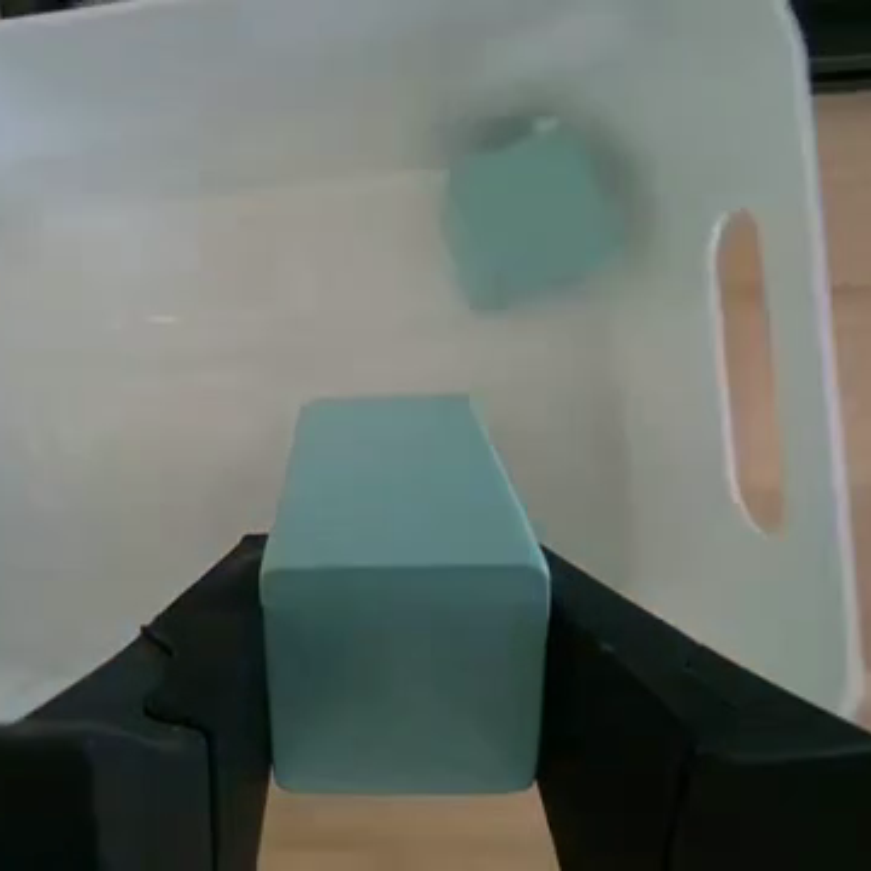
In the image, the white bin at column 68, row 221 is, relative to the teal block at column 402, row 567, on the left.
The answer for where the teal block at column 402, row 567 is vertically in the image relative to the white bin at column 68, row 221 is down.
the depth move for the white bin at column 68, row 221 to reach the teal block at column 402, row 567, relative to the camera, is closer
